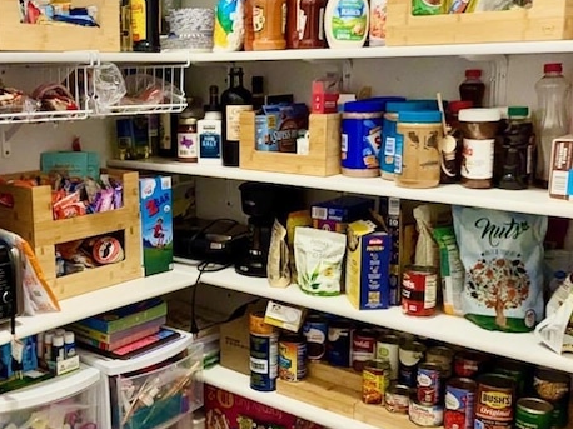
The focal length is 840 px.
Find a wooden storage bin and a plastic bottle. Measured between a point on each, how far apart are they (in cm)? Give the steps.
Wooden storage bin: pixel (499, 26), depth ≈ 175.1 cm
Plastic bottle: pixel (551, 116), depth ≈ 189.6 cm
Gap across the image ≈ 22.8 cm
Depth gap = 189.6 − 175.1 = 14.5 cm
Straight-line distance = √(gap across the image² + depth gap²) = √(22.8² + 14.5²) = 27.0 cm
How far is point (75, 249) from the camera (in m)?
2.185
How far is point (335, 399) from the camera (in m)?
2.083
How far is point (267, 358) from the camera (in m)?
2.186
